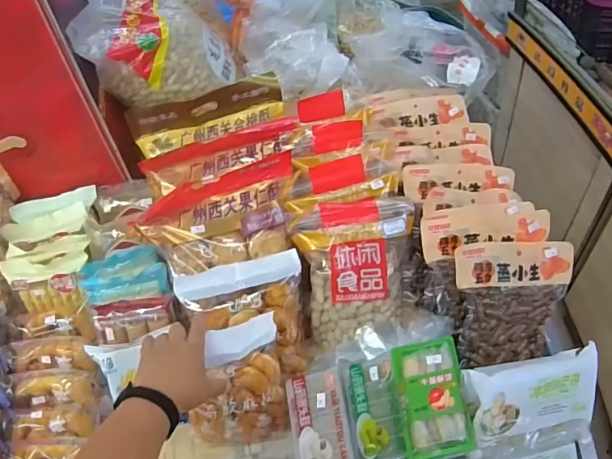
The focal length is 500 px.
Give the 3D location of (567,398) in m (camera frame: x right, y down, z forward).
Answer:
(0.363, 0.209, 0.573)

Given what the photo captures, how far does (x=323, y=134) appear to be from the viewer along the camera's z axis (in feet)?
2.63

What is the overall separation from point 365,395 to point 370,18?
2.955ft

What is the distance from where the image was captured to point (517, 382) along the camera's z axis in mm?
570

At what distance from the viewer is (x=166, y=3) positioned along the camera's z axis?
85.4cm

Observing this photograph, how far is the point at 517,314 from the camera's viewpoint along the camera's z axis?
2.196 ft

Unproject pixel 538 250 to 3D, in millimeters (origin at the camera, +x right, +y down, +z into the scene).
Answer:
(346, 22, 676)

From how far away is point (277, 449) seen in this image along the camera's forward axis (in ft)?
2.25

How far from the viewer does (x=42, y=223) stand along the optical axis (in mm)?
799

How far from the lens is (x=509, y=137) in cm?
176.2

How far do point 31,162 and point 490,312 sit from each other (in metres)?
0.81

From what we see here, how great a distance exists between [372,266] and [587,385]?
0.36m

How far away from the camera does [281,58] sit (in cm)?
92.0

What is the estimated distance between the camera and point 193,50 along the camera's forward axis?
2.768 feet

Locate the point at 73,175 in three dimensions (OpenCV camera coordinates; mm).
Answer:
(-425, -107, 847)

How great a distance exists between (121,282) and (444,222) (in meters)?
0.50
